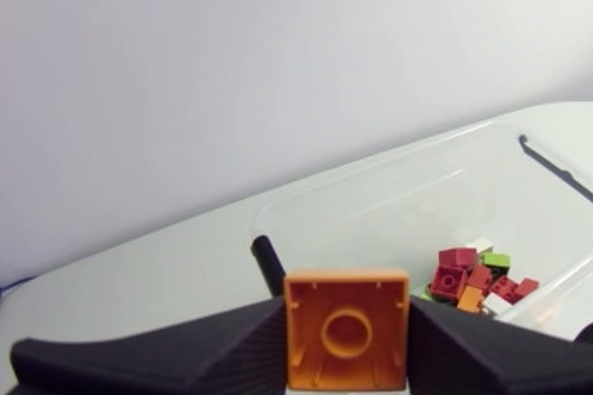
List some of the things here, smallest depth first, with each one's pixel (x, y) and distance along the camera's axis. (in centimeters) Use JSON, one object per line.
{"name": "white toy block", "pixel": [493, 305], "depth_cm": 37.1}
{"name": "red toy block", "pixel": [504, 287], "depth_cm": 39.6}
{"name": "red toy block", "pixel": [448, 283], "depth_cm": 39.9}
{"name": "red toy block", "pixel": [465, 258], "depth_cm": 40.0}
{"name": "red toy block", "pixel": [480, 277], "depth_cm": 40.3}

